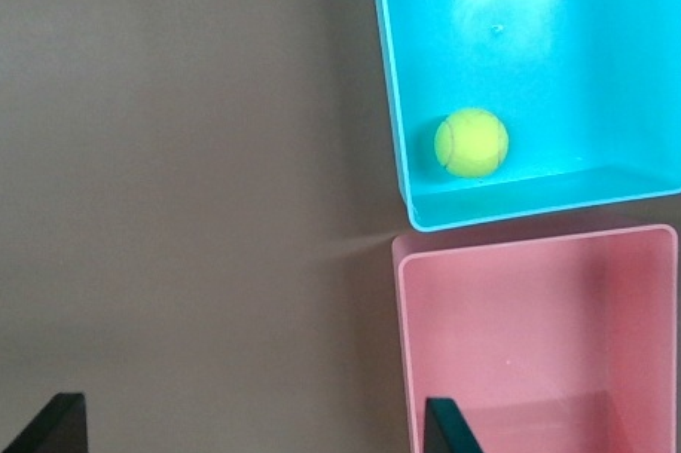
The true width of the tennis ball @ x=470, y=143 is three inches.
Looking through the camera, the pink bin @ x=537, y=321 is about twenty-four inches away.
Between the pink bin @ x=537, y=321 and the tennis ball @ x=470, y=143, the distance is nine inches.
